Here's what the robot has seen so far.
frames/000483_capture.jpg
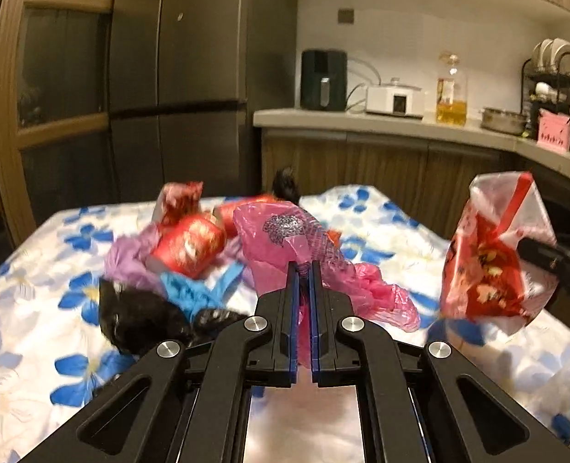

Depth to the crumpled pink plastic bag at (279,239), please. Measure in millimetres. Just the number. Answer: 144
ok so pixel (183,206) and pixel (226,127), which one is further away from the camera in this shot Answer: pixel (226,127)
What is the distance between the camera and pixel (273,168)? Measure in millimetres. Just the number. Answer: 1042
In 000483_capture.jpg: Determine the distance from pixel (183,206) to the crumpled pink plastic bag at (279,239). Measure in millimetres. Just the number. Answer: 269
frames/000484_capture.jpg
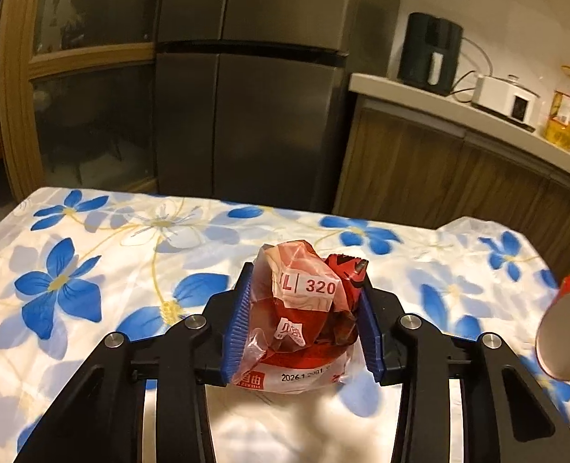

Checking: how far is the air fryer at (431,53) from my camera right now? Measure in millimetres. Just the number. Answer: 713
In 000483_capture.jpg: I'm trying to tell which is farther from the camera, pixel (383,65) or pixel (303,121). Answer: pixel (383,65)
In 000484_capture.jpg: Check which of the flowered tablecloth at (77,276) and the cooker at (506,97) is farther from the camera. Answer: cooker
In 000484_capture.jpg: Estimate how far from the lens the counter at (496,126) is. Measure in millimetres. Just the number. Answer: 518
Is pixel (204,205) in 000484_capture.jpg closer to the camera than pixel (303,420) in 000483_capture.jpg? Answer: no
